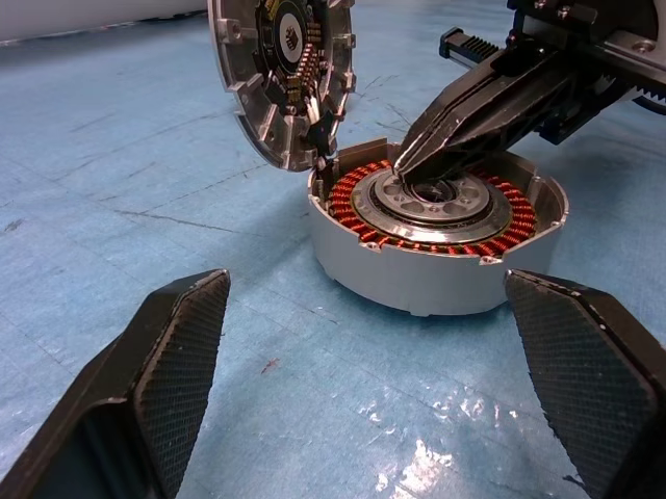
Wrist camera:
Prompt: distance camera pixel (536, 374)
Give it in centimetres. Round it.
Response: 9 cm

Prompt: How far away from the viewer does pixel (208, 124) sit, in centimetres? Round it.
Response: 29 cm

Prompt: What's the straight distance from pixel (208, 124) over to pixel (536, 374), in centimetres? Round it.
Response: 26 cm

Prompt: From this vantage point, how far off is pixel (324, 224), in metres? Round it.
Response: 0.14 m

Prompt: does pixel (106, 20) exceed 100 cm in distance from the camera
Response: no

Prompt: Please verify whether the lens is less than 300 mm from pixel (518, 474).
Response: yes

